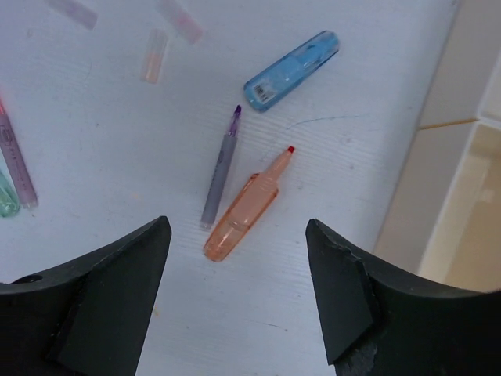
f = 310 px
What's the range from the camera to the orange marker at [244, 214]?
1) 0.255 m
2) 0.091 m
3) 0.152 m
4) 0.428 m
1
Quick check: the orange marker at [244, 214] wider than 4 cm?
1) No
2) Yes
1
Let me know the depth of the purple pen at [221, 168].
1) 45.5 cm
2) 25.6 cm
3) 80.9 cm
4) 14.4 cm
2
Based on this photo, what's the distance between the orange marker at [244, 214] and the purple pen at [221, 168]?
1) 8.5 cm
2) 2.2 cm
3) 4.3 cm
3
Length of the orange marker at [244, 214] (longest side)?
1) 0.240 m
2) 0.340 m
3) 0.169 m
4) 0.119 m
4
